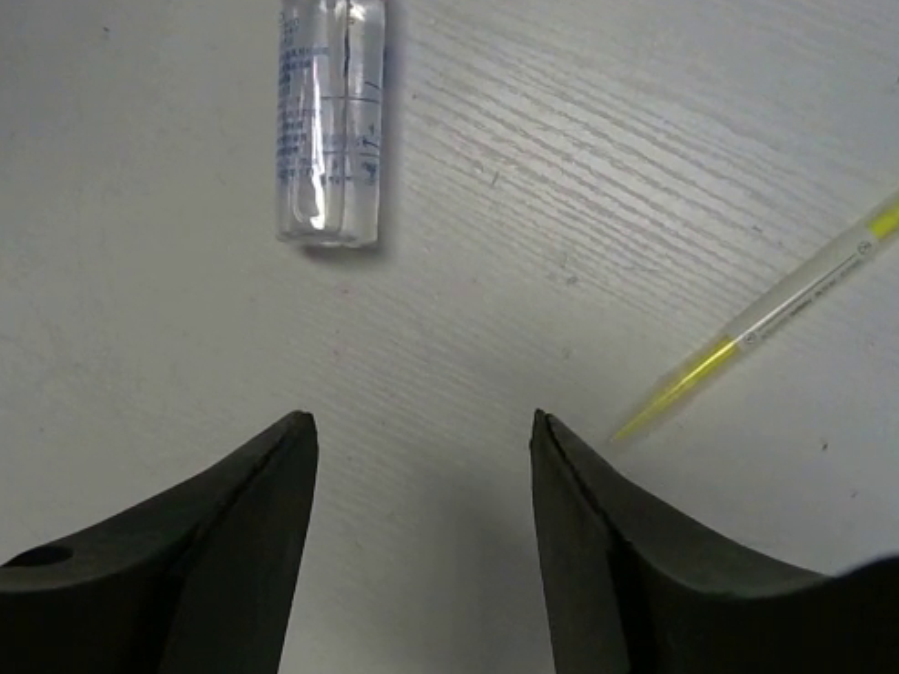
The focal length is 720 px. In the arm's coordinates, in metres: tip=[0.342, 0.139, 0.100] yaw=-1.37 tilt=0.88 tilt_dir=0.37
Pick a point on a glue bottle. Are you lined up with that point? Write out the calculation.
Glue bottle: pixel (329, 106)
Going straight down, the gripper lands at: (486, 396)
Error right in the picture ≈ -0.043 m
Error up in the picture ≈ 0.087 m
Picture right, in the arm's axes = (cos(yaw), sin(yaw)) = (cos(-1.37), sin(-1.37)) = (0.199, -0.980)
Picture up, in the arm's axes = (-sin(yaw), cos(yaw)) = (0.980, 0.199)
Move = error right × picture right + error up × picture up = -0.043 × (0.199, -0.980) + 0.087 × (0.980, 0.199) = (0.077, 0.059) m
Goal = tip + move = (0.342, 0.139) + (0.077, 0.059) = (0.419, 0.198) m
Length of the move = √(0.077² + 0.059²) = 0.097 m
Lined up (within 0.02 m)? 0.097 ≥ 0.02, so no
